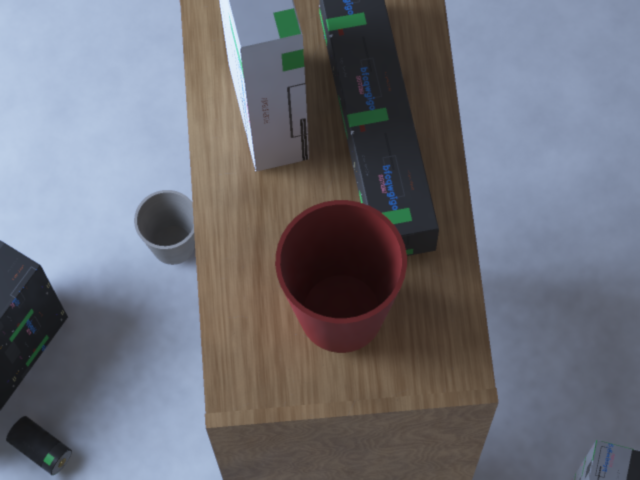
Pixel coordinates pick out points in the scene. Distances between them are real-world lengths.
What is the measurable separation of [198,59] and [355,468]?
31.4 centimetres

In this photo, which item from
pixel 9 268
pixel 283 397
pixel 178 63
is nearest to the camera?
pixel 283 397

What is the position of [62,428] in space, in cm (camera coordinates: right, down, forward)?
(-27.0, 19.8, 164.6)

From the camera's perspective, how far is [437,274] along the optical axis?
1.03 meters

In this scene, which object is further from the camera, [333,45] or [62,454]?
[62,454]

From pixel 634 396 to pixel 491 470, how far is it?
0.564 ft

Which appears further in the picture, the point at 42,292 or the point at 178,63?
the point at 178,63

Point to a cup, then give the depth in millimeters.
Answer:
(341,272), 1020 millimeters

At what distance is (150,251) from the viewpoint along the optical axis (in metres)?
1.72

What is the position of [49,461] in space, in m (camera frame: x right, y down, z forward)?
(-0.276, 0.226, 1.602)

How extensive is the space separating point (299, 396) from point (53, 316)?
2.302ft

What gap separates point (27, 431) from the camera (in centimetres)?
161.2

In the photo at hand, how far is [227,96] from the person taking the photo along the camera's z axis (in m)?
1.08

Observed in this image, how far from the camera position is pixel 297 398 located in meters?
1.00

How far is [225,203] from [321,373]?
0.13 metres

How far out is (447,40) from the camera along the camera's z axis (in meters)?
1.09

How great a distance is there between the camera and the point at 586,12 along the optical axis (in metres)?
1.81

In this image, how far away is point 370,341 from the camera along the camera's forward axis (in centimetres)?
100.9
